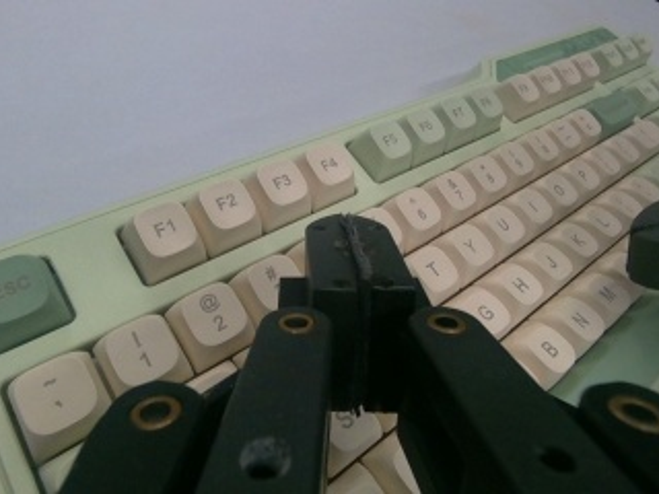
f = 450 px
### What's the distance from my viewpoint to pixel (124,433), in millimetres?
53

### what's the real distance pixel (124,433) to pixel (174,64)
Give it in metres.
0.200

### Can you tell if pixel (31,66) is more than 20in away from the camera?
no

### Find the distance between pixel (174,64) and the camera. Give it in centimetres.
21.1

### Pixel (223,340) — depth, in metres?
0.105

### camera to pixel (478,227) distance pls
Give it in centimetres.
15.7

